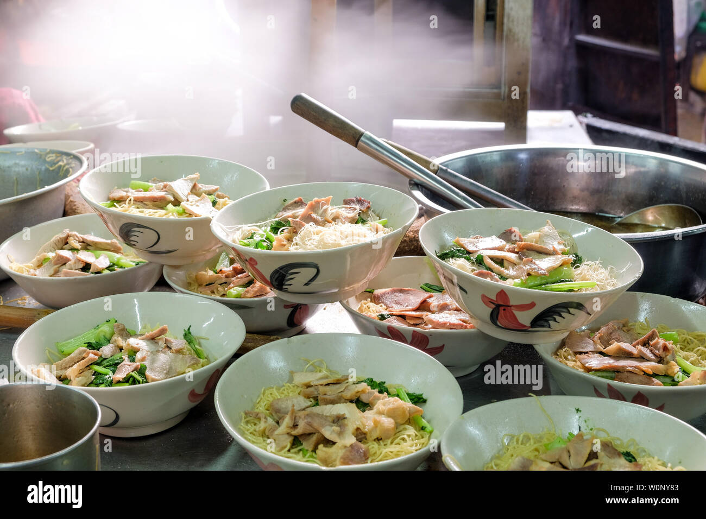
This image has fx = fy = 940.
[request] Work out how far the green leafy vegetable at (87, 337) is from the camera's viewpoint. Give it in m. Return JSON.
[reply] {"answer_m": 0.694}
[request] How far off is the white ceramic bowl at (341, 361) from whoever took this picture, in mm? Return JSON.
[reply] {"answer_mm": 680}
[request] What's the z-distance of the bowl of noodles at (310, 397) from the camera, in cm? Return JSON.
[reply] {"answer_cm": 64.5}
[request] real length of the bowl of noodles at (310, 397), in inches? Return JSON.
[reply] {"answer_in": 6.6}
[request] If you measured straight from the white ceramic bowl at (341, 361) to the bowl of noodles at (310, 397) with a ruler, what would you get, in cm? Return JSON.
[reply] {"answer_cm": 4.6}
